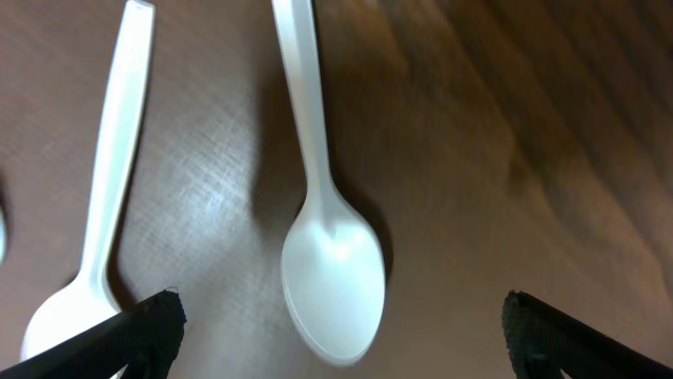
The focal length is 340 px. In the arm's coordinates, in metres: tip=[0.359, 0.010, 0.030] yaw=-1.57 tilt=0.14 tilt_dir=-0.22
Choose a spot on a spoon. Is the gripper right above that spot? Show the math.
Spoon: pixel (332, 270)
Going straight down, the gripper lands at: (333, 255)
Gap right in the picture ≈ -0.001 m
Gap up in the picture ≈ -0.006 m
Picture right, in the arm's axes = (cos(yaw), sin(yaw)) = (cos(-1.57), sin(-1.57)) = (0.001, -1.000)
Picture up, in the arm's axes = (-sin(yaw), cos(yaw)) = (1.000, 0.001)
Move = gap right · picture right + gap up · picture up = -0.001 · (0.001, -1.000) + (-0.006) · (1.000, 0.001) = (-0.006, 0.001) m
Goal = tip + move = (0.359, 0.010) + (-0.006, 0.001) = (0.353, 0.011) m
Distance to move = √((-0.006)² + 0.001²) = 0.006 m
Lined up (within 0.02 m)? 0.006 < 0.02, so yes
